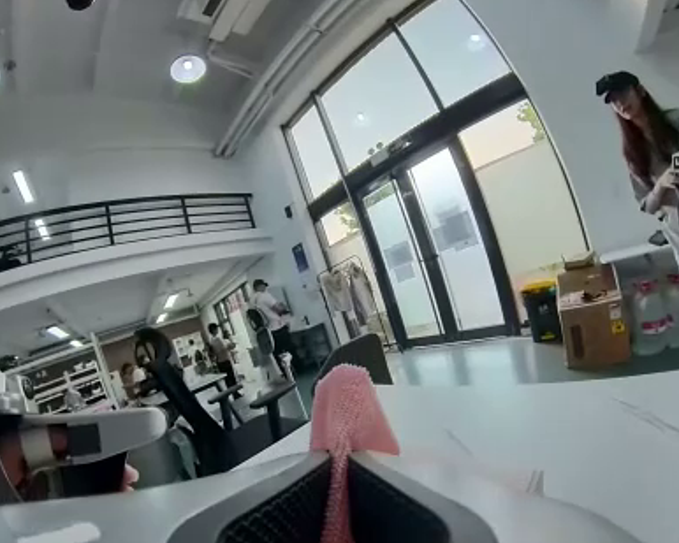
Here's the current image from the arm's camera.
Question: If you measured from the camera, would the spot at pixel (556, 137) or the spot at pixel (333, 190) be closer?
Answer: The spot at pixel (556, 137) is closest.

Question: Report the depth difference of the spot at pixel (463, 276) with respect to the spot at pixel (255, 429).
Answer: Close to 5.4 feet.

Question: Nearer to camera: the spot at pixel (292, 181), or the spot at pixel (423, 217)?
Answer: Pretty sure it's the spot at pixel (423, 217).

Question: Could you estimate how far the spot at pixel (361, 134) is from the camera?
Answer: I'd say 11.6 feet.

Question: How long would a straight line from the spot at pixel (556, 137) to the spot at pixel (255, 429) be?
Answer: Just about 10.2 feet.

Question: Distance between the spot at pixel (463, 276) and the spot at pixel (292, 181) please
Answer: 9.8 feet or so.

